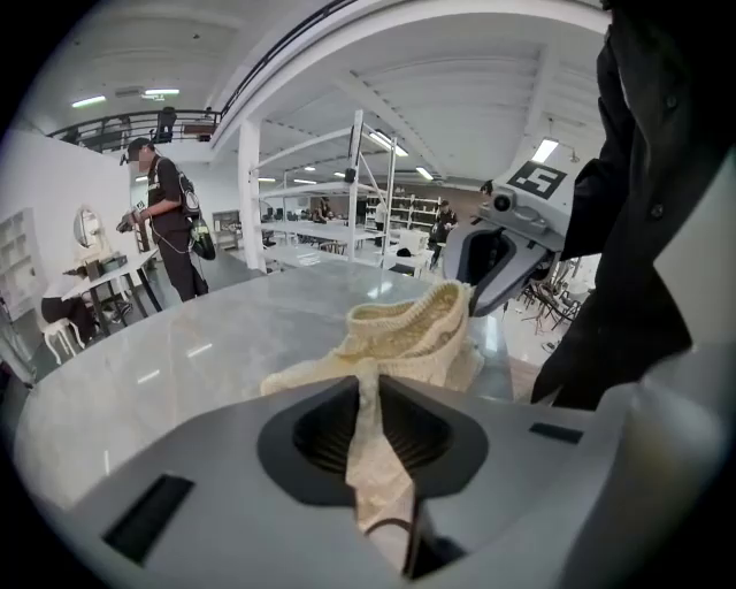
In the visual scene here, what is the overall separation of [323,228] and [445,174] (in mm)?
5336

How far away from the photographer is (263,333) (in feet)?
0.949

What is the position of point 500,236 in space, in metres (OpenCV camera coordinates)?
(0.134, -0.058, 0.147)

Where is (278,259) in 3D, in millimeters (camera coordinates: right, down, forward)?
(-1147, -433, 2043)

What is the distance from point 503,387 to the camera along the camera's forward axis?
215 mm

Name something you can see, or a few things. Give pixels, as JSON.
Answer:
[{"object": "person", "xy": [167, 219]}, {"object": "cream fabric", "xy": [397, 341]}]

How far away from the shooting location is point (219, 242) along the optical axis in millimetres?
4229

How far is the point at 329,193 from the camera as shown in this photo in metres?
1.951

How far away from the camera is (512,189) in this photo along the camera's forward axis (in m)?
0.135

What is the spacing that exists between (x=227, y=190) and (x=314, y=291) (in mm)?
6237

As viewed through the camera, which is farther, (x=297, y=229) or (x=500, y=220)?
(x=297, y=229)

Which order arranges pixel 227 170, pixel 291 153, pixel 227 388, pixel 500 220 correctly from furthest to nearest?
pixel 227 170 → pixel 291 153 → pixel 227 388 → pixel 500 220

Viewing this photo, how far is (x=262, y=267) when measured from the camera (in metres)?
2.618

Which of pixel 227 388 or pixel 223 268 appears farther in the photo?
pixel 223 268

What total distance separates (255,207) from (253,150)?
877 millimetres

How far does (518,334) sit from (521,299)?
1554mm

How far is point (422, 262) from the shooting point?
1.871 m

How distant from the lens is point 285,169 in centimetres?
214.3
